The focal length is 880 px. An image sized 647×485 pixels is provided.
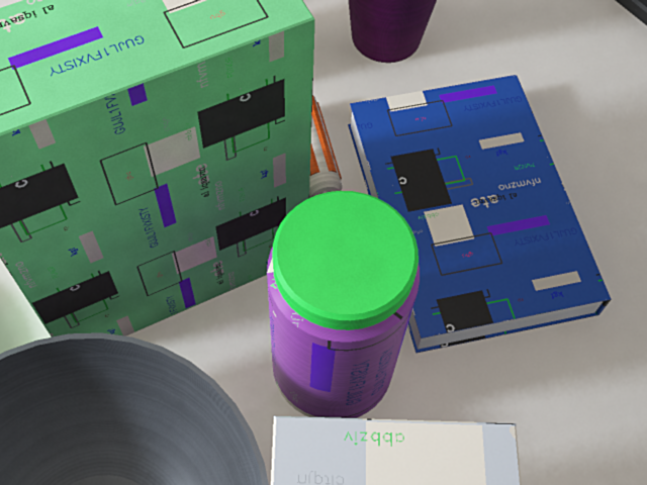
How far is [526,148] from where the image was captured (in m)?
0.58

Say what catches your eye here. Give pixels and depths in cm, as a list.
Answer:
- box (122, 146): 37.8 cm
- jar (340, 302): 38.4 cm
- book (478, 211): 55.4 cm

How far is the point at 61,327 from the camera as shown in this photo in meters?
0.49

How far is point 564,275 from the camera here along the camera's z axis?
0.54 metres

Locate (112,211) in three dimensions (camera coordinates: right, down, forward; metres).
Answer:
(-0.100, -0.015, 0.416)

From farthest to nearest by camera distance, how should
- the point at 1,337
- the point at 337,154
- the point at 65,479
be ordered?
the point at 337,154 > the point at 1,337 > the point at 65,479

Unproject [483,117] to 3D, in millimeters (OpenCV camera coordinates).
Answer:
(106, -83, 588)

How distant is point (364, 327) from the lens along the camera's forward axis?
39.2 cm

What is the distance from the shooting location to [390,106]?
0.59 m

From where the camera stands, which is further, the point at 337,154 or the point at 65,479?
the point at 337,154

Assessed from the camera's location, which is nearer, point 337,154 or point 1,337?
point 1,337

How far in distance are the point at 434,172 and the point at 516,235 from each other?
0.07m

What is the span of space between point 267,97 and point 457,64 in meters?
0.28

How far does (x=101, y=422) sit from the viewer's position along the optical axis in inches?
19.31

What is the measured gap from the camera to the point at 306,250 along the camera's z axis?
15.57 inches

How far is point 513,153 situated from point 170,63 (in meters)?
0.29

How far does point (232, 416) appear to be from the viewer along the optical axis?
17.46 inches

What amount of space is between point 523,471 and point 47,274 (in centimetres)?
28.3
